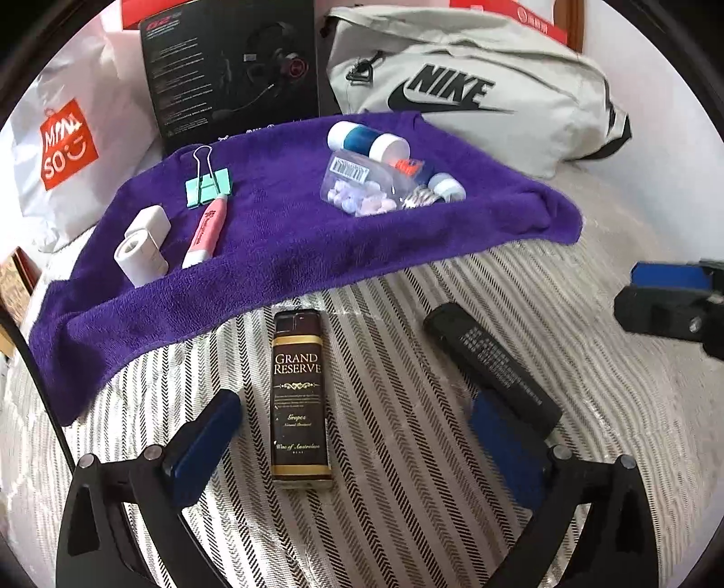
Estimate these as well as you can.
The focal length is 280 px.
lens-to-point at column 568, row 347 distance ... 5 inches
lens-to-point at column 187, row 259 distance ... 6 inches
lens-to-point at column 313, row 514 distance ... 3 inches
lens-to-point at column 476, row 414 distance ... 4 inches
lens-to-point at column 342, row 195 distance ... 7 inches
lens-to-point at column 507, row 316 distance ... 5 inches
